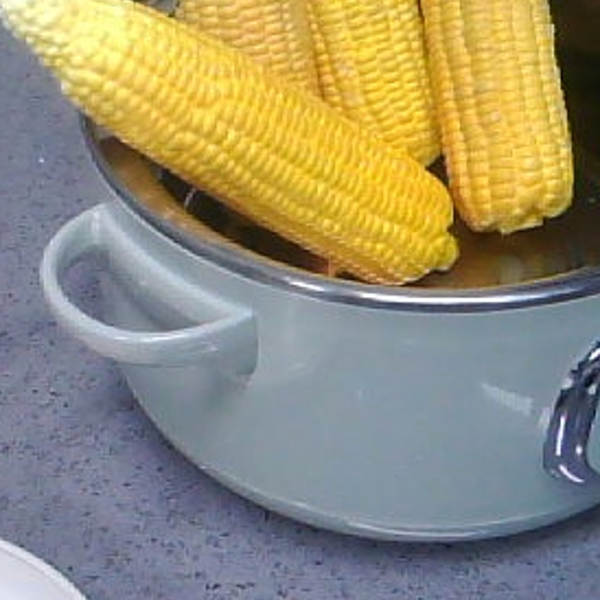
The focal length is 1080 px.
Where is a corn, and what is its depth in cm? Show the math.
Location: (252, 139)
Edge pixels: (185, 178), (253, 60)
Size in pixels = √((253 - 185)² + (178 - 60)²) = 136 px
Actual size ≈ 4.4 cm
Distance from the camera = focal length × actual size / size in pixels = 1080 × 4.4 / 136 = 34.9 cm
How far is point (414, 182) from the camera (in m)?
0.380
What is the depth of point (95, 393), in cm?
45.5
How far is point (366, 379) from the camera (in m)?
0.317
